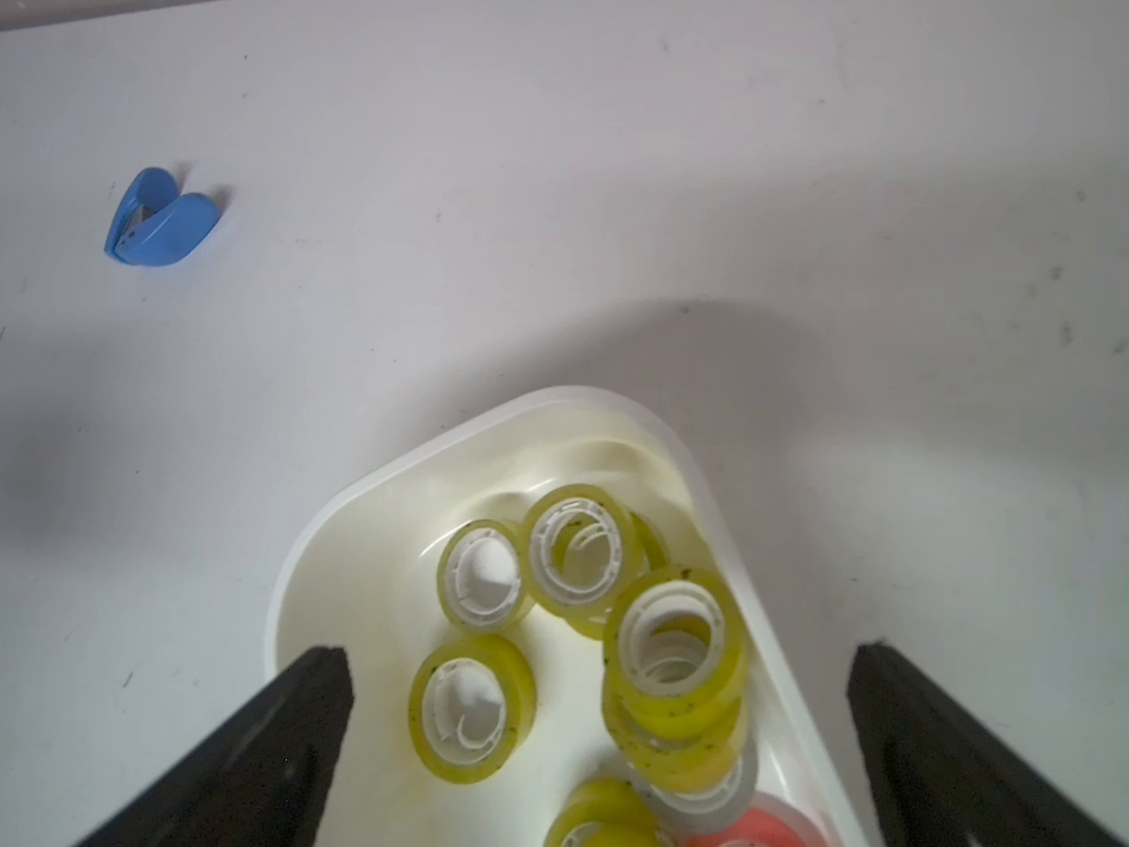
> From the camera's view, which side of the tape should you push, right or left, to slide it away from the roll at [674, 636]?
right
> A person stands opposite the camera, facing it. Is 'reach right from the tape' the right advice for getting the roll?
no
